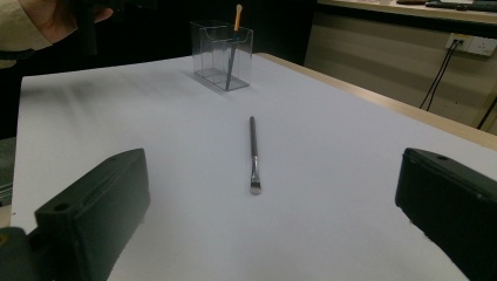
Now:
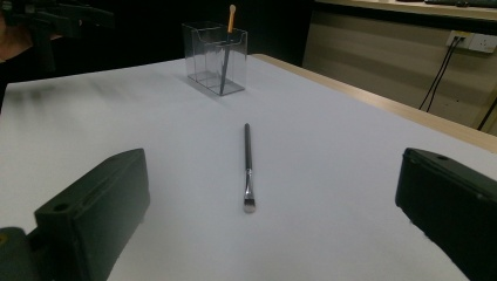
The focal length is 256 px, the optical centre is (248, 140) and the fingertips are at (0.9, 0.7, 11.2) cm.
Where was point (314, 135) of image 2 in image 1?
[316, 128]
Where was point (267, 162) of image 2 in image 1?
[272, 156]
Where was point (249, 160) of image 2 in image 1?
[254, 151]
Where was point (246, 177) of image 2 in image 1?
[252, 164]
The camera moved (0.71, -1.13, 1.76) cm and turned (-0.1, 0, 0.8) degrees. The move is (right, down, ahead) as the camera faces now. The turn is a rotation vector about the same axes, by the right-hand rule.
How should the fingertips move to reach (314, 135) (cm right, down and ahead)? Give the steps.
Match in image 1: (316, 128)
Lens distortion: small
Without the rotation = (316, 128) rotated by (0.1, 0, -0.8) degrees = (316, 127)
Shift in y = 127 - 135 = -8 px, too small to triangulate
Estimated depth ≈ 34.3 cm
Right of the camera ≈ 9.0 cm
Down from the camera ≈ -0.7 cm
Offset = (right, down, depth) - fingertips = (9.0, -0.7, 34.3) - (0.9, 0.7, 11.2) = (8.1, -1.4, 23.1) cm
Would closing now pinch that exact spot? no
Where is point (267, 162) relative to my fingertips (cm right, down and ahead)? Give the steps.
Match in image 1: (272, 156)
Lens distortion: small
Without the rotation = (272, 156) rotated by (0.1, 0, -0.8) degrees = (272, 155)
Shift in y = 155 - 162 = -7 px, too small to triangulate
Estimated depth ≈ 29.3 cm
Right of the camera = (x - centre x) * depth / focal length = (267 - 248) * 29.3 / 256 = 2.2 cm
Down from the camera = (y - centre y) * depth / focal length = (162 - 140) * 29.3 / 256 = 2.5 cm
Offset = (right, down, depth) - fingertips = (2.2, 2.5, 29.3) - (0.9, 0.7, 11.2) = (1.3, 1.8, 18.1) cm
Would closing now pinch that exact spot? no
